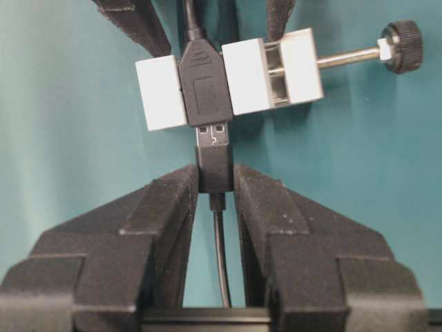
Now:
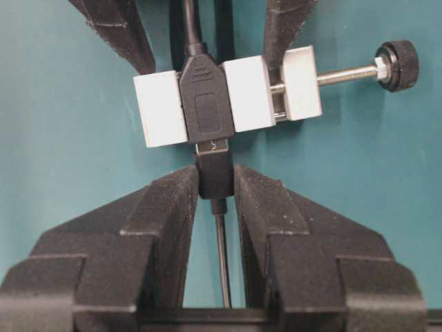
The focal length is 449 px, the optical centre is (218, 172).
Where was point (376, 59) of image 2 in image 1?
[379, 41]
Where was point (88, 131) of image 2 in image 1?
[102, 118]
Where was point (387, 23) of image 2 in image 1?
[395, 2]
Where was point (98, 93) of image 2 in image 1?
[110, 81]
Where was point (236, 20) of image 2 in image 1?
[239, 7]
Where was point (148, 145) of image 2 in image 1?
[149, 128]
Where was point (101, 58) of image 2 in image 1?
[112, 49]
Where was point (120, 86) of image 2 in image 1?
[130, 75]
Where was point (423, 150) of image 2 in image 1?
out of view
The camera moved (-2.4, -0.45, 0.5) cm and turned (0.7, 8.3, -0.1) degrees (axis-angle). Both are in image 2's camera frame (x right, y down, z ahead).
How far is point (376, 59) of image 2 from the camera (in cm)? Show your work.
Match in image 1: (379, 41)
Lens distortion: small
With the camera's turn undone = (379, 41) rotated by (-0.7, -8.3, 0.1) degrees = (309, 52)
Disparity in x = 309 - 376 = -67 px
Pixels from centre = 309 - 218 = 91 px
Depth = (focal length × move right - pixels from centre × move ahead) / disparity = (449 × (-2.4) - 91 × 0.5) / (-67) = (-1077.6 - 45.5) / (-67) = -1123.1 / (-67) = 16.8 cm
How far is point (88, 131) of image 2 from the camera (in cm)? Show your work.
Match in image 1: (102, 118)
Lens distortion: small
With the camera's turn undone = (102, 118) rotated by (-0.7, -8.3, 0.1) degrees = (30, 121)
Disparity in x = 30 - 88 = -58 px
Pixels from centre = 30 - 218 = -188 px
Depth = (focal length × move right - pixels from centre × move ahead) / disparity = (449 × (-2.4) - (-188) × 0.5) / (-58) = (-1077.6 - (-94)) / (-58) = -983.6 / (-58) = 17.0 cm
